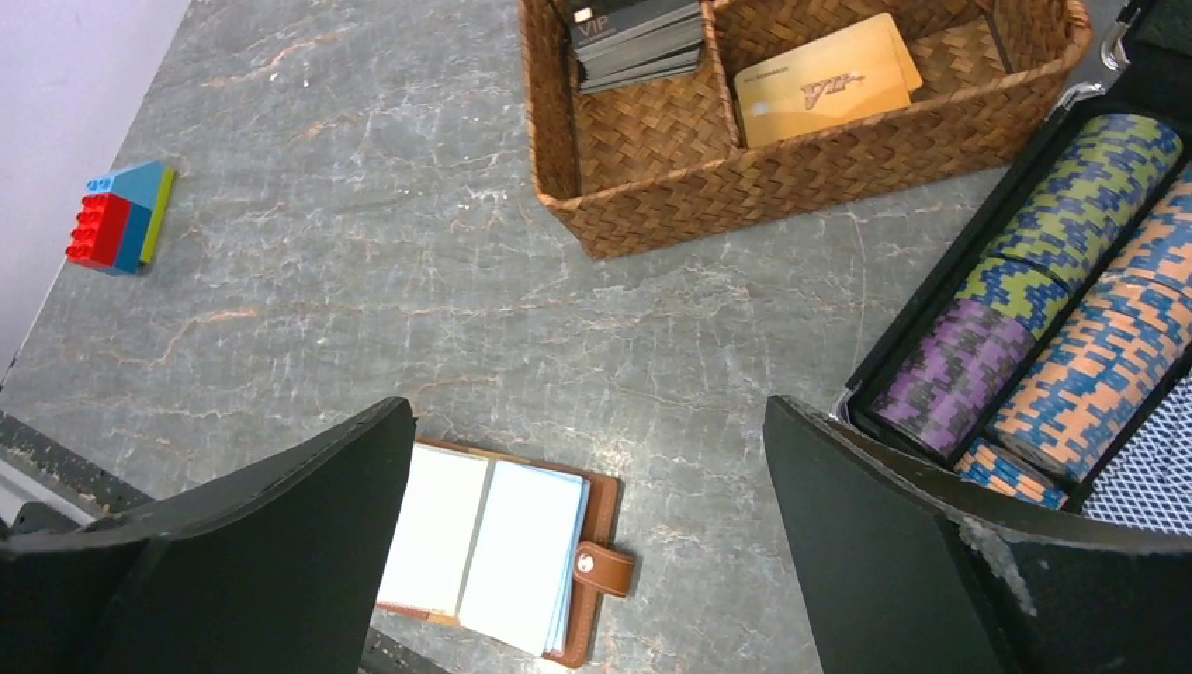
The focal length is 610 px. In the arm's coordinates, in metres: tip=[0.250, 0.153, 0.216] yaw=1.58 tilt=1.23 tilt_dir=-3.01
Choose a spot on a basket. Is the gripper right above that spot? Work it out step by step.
Basket: at (962, 129)
Going straight down, the gripper lands at: (722, 481)
Offset right in the picture ≈ 0.133 m
Offset up in the picture ≈ 0.154 m
Picture right, in the arm's axes = (cos(yaw), sin(yaw)) = (cos(1.58), sin(1.58)) = (-0.009, 1.000)
Picture up, in the arm's axes = (-sin(yaw), cos(yaw)) = (-1.000, -0.009)
Move = offset right × picture right + offset up × picture up = 0.133 × (-0.009, 1.000) + 0.154 × (-1.000, -0.009) = (-0.155, 0.132) m
Goal = tip + move = (0.250, 0.153) + (-0.155, 0.132) = (0.095, 0.285) m
Length of the move = √((-0.155)² + 0.132²) = 0.204 m
Lined up (within 0.02 m)? 0.204 ≥ 0.02, so no
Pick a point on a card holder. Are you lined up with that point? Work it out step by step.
Card holder: at (602, 572)
Going straight down, the gripper lands at: (722, 481)
Offset right in the picture ≈ -0.065 m
Offset up in the picture ≈ -0.046 m
Picture right, in the arm's axes = (cos(yaw), sin(yaw)) = (cos(1.58), sin(1.58)) = (-0.009, 1.000)
Picture up, in the arm's axes = (-sin(yaw), cos(yaw)) = (-1.000, -0.009)
Move = offset right × picture right + offset up × picture up = -0.065 × (-0.009, 1.000) + (-0.046) × (-1.000, -0.009) = (0.047, -0.065) m
Goal = tip + move = (0.250, 0.153) + (0.047, -0.065) = (0.297, 0.088) m
Length of the move = √(0.047² + (-0.065)²) = 0.080 m
Lined up (within 0.02 m)? 0.080 ≥ 0.02, so no
